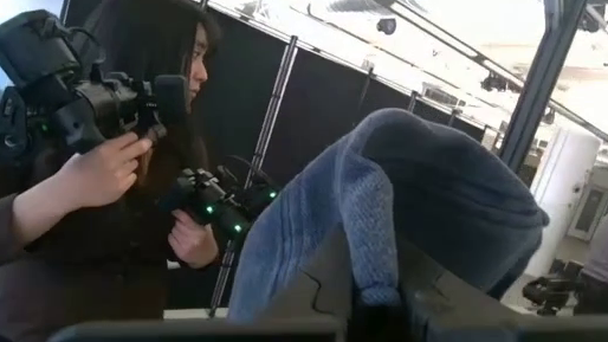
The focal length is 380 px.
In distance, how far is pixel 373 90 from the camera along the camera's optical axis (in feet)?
7.169

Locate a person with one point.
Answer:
[105, 202]

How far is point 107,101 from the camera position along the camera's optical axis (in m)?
0.477

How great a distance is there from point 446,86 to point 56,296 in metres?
3.298

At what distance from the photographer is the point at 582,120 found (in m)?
2.994

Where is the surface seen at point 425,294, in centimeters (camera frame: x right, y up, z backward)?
(2.0, -2.1, -6.3)

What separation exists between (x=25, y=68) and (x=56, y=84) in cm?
3.1

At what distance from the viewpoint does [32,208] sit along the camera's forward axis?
1.625ft

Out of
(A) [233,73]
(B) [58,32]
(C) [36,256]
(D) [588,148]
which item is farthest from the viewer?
(D) [588,148]

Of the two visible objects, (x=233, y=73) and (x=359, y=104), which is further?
(x=359, y=104)

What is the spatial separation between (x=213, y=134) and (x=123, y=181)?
137.5 cm

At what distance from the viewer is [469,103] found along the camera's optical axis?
11.019ft

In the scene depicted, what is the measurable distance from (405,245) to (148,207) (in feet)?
2.399

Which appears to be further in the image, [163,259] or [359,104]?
[359,104]

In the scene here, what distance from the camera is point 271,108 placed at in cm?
195.2

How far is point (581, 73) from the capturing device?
9.664 ft

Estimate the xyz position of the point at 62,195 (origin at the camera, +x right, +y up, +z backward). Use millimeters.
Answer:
(-301, -31, -496)

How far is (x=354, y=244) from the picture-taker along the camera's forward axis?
84 mm
